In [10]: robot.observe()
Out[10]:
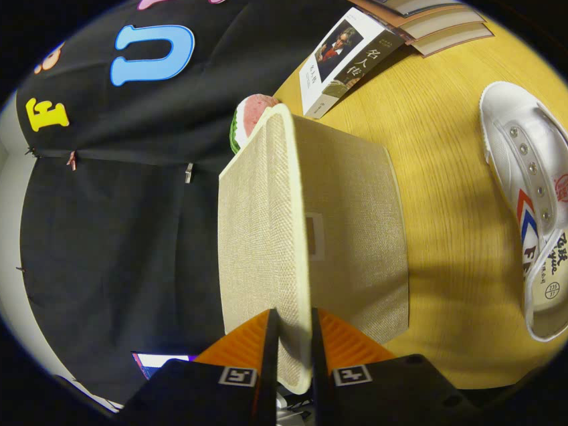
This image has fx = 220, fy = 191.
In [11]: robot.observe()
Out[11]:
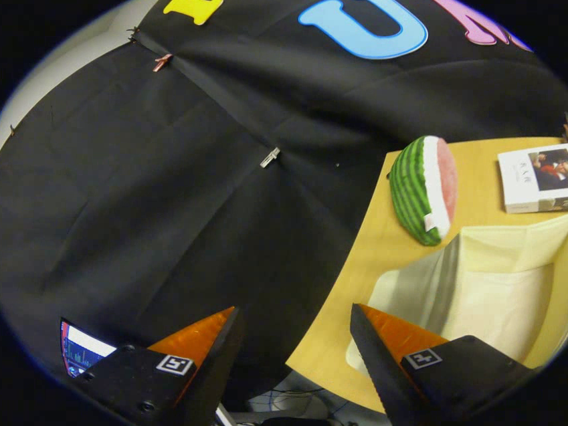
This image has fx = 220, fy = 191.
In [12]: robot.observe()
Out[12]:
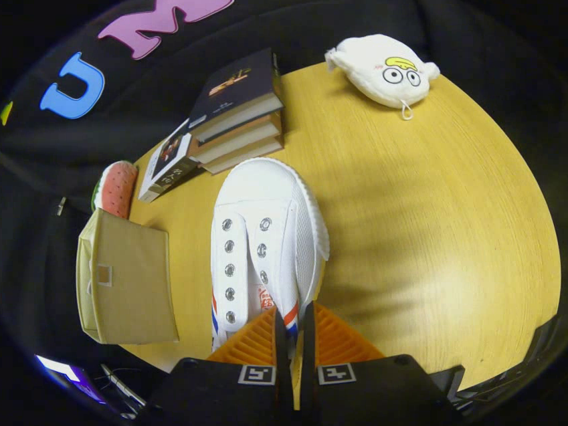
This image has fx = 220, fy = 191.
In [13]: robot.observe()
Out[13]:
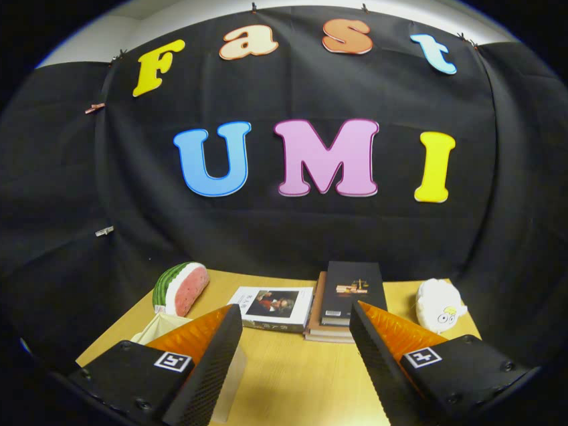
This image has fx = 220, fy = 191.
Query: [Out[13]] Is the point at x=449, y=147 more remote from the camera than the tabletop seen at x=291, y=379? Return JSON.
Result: {"answer": true}
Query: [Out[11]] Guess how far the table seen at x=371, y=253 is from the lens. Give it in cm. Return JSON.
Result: {"answer_cm": 51.8}
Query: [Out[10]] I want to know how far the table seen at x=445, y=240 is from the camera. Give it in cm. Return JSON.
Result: {"answer_cm": 18.9}
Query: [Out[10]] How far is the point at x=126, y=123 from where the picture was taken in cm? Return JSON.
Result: {"answer_cm": 72.9}
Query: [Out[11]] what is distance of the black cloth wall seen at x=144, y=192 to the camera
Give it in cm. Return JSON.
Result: {"answer_cm": 66.6}
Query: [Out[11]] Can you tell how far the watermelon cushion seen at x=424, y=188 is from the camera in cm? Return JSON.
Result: {"answer_cm": 38.3}
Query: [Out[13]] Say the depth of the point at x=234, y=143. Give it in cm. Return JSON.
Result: {"answer_cm": 77.7}
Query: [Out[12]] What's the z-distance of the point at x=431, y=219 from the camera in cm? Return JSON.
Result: {"answer_cm": 22.2}
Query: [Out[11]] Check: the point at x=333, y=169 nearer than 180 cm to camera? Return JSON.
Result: {"answer": true}
